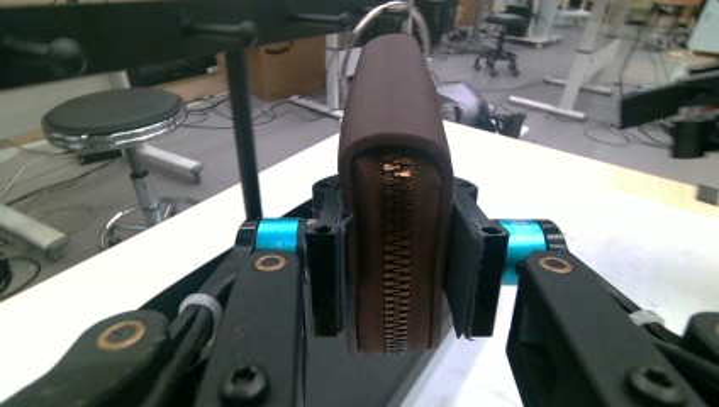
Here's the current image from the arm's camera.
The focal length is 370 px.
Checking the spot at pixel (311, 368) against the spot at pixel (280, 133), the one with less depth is the spot at pixel (311, 368).
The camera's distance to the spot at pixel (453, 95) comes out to 75.3 inches.
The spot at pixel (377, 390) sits 8.4 inches from the camera.
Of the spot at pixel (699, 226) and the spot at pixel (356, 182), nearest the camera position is the spot at pixel (356, 182).
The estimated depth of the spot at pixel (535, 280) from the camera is 2.7 inches.
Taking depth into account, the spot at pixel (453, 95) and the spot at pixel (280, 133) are 37.5 inches apart.
